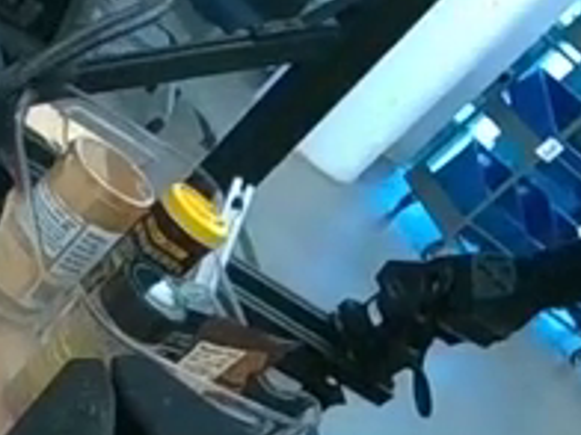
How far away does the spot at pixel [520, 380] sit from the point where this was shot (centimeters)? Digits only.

481

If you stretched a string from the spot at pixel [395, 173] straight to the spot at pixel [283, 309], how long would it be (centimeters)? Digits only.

429

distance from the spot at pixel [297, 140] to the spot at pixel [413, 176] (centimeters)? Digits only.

440

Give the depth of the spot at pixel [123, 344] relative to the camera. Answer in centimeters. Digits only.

47

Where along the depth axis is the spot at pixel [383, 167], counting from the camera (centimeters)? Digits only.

511

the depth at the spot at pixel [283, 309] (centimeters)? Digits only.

88

